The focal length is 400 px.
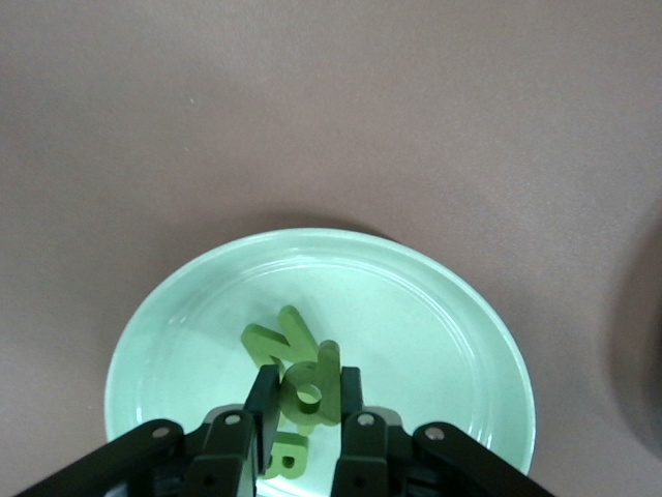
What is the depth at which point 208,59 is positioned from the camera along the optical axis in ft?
0.567

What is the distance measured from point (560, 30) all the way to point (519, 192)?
2.64 inches

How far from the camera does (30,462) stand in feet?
0.739

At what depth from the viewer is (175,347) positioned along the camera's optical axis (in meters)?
0.192

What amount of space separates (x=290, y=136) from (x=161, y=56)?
0.213 ft

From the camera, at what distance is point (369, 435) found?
0.111 meters

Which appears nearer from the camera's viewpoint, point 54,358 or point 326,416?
point 326,416

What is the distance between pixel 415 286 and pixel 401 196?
0.041 m

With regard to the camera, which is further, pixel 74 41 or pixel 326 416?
pixel 74 41

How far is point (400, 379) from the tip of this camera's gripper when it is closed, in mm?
55

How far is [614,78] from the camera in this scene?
0.168 metres

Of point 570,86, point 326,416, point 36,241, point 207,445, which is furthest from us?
point 36,241

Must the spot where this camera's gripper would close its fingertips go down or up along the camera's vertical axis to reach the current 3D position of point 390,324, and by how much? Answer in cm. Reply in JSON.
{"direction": "up", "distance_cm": 2.8}

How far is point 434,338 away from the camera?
190 millimetres

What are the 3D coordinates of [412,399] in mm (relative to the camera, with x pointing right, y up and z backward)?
(39, -73, -200)

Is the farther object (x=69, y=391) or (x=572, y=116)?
(x=69, y=391)

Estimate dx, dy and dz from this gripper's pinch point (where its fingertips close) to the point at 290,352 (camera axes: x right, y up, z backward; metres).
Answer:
(-0.008, 0.020, -0.005)

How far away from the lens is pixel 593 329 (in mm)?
193

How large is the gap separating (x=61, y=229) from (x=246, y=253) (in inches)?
3.87

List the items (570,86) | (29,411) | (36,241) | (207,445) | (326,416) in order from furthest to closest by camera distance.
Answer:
(29,411) → (36,241) → (570,86) → (326,416) → (207,445)

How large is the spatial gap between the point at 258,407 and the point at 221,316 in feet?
0.236

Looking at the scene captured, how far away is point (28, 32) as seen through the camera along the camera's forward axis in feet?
0.569

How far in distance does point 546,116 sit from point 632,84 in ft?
0.119

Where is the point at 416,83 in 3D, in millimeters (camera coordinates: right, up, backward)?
(35, 73, -172)

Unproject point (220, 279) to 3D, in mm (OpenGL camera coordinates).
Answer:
(-51, -12, -179)

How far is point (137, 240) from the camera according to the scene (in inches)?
7.58

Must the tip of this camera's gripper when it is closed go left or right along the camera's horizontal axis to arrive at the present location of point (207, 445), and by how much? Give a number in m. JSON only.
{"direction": "left", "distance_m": 0.023}
